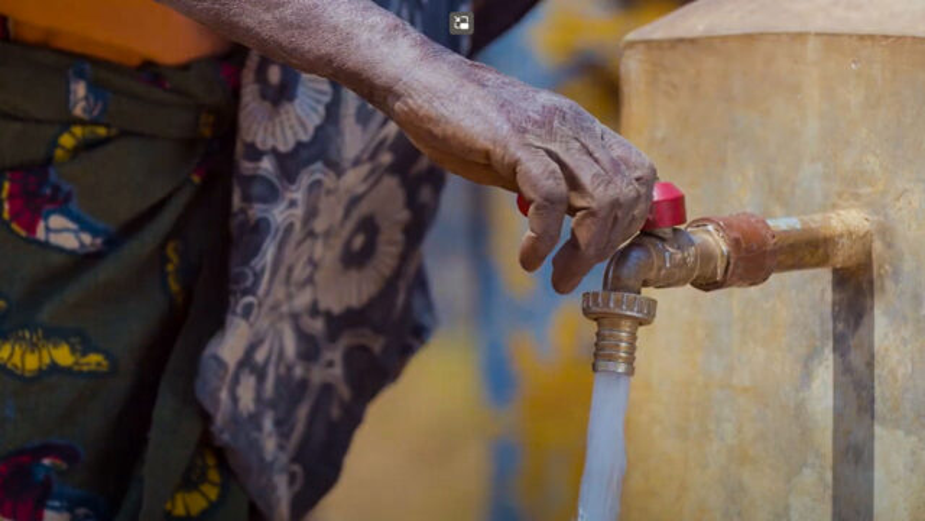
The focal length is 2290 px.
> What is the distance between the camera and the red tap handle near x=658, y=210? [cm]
99.1 centimetres
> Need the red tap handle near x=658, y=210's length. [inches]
2.9 inches
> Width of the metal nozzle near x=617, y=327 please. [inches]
1.3 inches
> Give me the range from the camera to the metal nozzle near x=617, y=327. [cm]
98.2 centimetres
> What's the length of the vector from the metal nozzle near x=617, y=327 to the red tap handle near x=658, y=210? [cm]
5.4 centimetres
